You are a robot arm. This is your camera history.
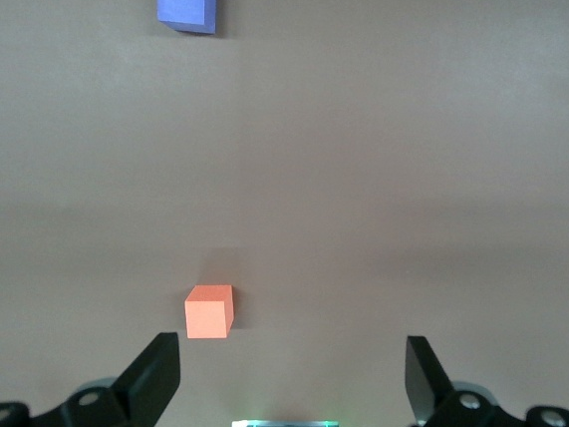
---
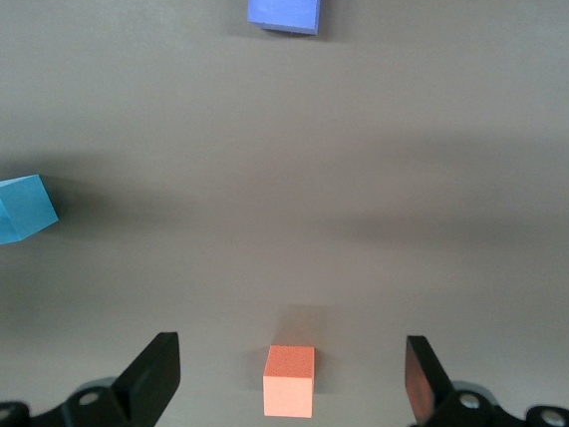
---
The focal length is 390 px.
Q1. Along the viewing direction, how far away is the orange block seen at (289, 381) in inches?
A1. About 18.5 in

